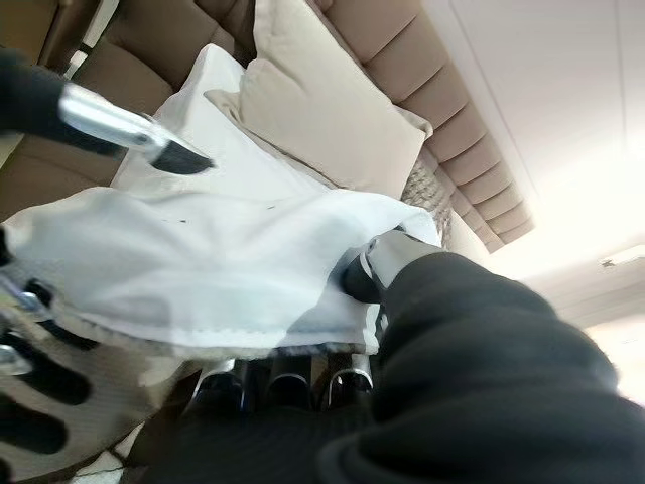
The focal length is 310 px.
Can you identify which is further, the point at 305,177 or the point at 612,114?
the point at 612,114

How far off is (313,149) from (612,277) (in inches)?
108.07

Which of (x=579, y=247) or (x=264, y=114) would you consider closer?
(x=264, y=114)

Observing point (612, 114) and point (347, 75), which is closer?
point (347, 75)

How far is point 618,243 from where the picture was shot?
2.25m

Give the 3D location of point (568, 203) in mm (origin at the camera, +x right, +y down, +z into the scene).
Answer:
(1476, -267, 1880)

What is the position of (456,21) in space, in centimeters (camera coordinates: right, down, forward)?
(44.3, -75.3, 104.0)

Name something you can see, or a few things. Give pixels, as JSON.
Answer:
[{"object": "white cloth", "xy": [202, 252]}]

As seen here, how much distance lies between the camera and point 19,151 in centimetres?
50.7

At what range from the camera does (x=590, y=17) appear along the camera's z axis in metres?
1.04

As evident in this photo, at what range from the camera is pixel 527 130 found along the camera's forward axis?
143.3 cm

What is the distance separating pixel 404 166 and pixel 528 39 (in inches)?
26.23

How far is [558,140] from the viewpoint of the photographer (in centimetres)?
148.3

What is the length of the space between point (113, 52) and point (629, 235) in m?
3.06

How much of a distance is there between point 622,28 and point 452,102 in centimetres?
63.7

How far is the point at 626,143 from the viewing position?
4.942ft

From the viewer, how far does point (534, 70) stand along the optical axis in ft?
3.93

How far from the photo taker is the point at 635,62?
1.16m
